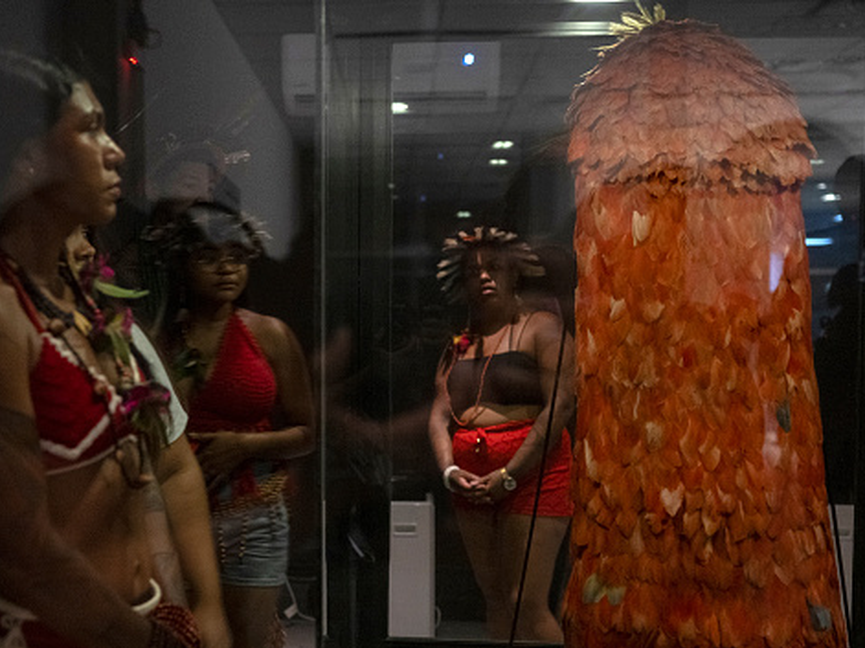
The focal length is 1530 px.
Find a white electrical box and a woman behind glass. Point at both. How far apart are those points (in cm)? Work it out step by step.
White electrical box: at (412, 569), depth ≈ 481.4 cm
Woman behind glass: at (504, 426), depth ≈ 458.4 cm
Difference across the image ≈ 53.2 cm
Depth difference = 481.4 - 458.4 = 23.0 cm
Straight-line distance = √(difference across the image² + depth difference²) = √(53.2² + 23.0²) = 58.0 cm
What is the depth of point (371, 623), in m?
4.780
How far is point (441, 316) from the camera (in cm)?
468.3
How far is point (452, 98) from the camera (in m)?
4.627
